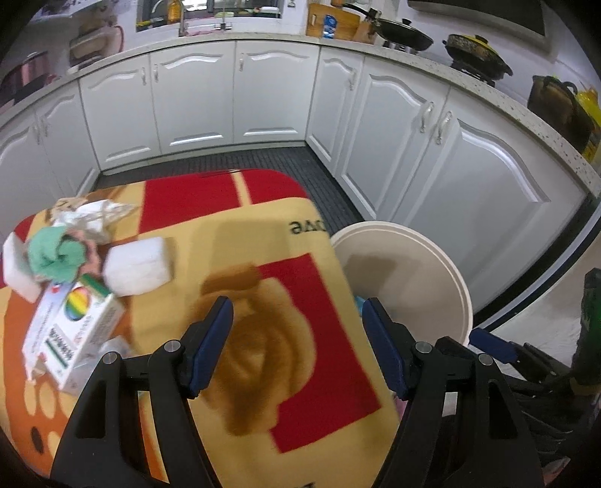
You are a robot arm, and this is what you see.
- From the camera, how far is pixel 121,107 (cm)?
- 81.3 centimeters
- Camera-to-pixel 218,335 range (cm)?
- 9.1 centimeters
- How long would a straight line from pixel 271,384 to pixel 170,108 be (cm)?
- 136.3 centimeters
